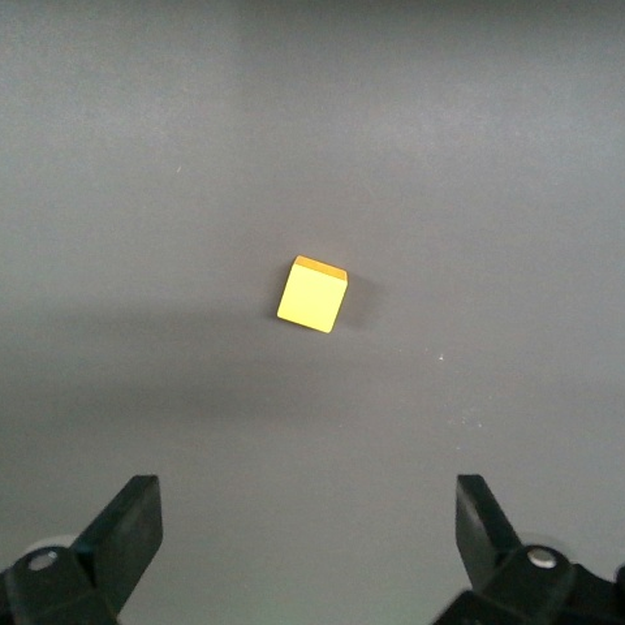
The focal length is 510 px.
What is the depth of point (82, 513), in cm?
55.9
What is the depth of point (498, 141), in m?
0.458
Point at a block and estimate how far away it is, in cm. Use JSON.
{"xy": [313, 294], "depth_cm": 44.2}
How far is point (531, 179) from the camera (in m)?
0.467
